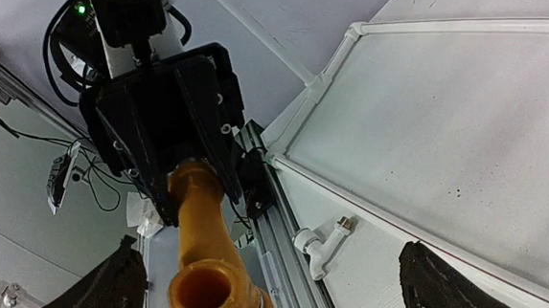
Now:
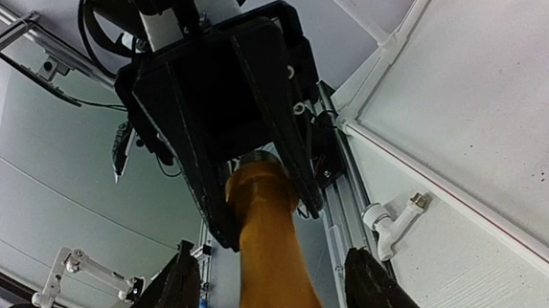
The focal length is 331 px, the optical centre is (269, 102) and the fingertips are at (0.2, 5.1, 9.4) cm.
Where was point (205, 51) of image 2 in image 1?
[154, 79]
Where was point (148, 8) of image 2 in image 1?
[115, 41]
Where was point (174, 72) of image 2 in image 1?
[131, 93]
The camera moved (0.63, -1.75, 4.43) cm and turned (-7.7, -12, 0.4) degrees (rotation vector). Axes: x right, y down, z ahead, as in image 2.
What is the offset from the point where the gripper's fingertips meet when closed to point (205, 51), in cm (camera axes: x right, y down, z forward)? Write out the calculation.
In image 1: (154, 79)
Lens distortion: too large to triangulate
Estimated depth ≈ 15.1 cm
Right of the camera = (x - centre x) · depth / focal length = (205 - 269) · 15.1 / 331 = -2.9 cm
Down from the camera = (y - centre y) · depth / focal length = (51 - 102) · 15.1 / 331 = -2.3 cm
Offset = (right, down, depth) - fingertips = (-2.9, -2.3, 15.1) - (0.2, 5.1, 9.4) = (-3.1, -7.4, 5.7) cm
If I closed now, would that point be between the fingertips? no
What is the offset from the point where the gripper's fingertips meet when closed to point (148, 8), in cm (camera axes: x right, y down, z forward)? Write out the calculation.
In image 1: (115, 41)
Lens distortion: too large to triangulate
Estimated depth ≈ 13.3 cm
Right of the camera ≈ -5.2 cm
Down from the camera ≈ -4.1 cm
Offset = (right, down, depth) - fingertips = (-5.2, -4.1, 13.3) - (0.2, 5.1, 9.4) = (-5.4, -9.2, 3.9) cm
If I closed now, would that point be between the fingertips? no
